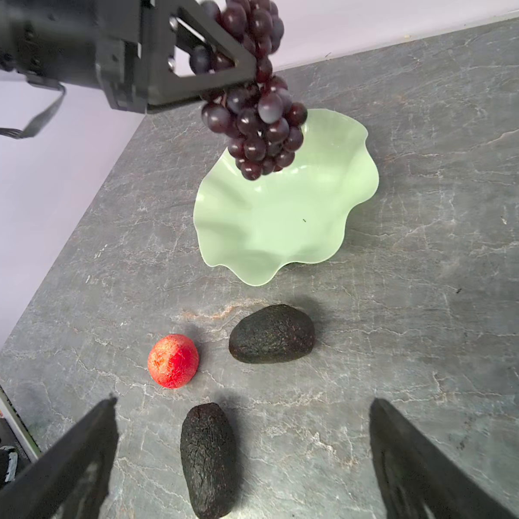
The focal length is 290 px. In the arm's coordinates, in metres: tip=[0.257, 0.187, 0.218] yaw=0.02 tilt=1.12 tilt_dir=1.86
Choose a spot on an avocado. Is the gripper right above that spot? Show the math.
Avocado: at (273, 336)
Where the gripper would land: (356, 439)
Offset right in the picture ≈ -0.049 m
Offset up in the picture ≈ 0.077 m
Picture right, in the arm's axes = (cos(yaw), sin(yaw)) = (cos(0.02), sin(0.02)) = (1.000, 0.020)
Picture up, in the arm's axes = (-sin(yaw), cos(yaw)) = (-0.020, 1.000)
Move = offset right × picture right + offset up × picture up = -0.049 × (1.000, 0.020) + 0.077 × (-0.020, 1.000) = (-0.051, 0.076) m
Target = tip + move = (0.257, 0.187) + (-0.051, 0.076) = (0.206, 0.263) m
Length of the move = √((-0.051)² + 0.076²) = 0.092 m
Lined up (within 0.02 m)? 0.092 ≥ 0.02, so no
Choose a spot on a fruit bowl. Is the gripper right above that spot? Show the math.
Fruit bowl: at (267, 222)
Where the gripper would land: (356, 439)
Offset right in the picture ≈ -0.063 m
Offset up in the picture ≈ 0.237 m
Picture right, in the arm's axes = (cos(yaw), sin(yaw)) = (cos(0.02), sin(0.02)) = (1.000, 0.020)
Picture up, in the arm's axes = (-sin(yaw), cos(yaw)) = (-0.020, 1.000)
Move = offset right × picture right + offset up × picture up = -0.063 × (1.000, 0.020) + 0.237 × (-0.020, 1.000) = (-0.068, 0.236) m
Target = tip + move = (0.257, 0.187) + (-0.068, 0.236) = (0.189, 0.423) m
Length of the move = √((-0.068)² + 0.236²) = 0.246 m
Lined up (within 0.02 m)? 0.246 ≥ 0.02, so no
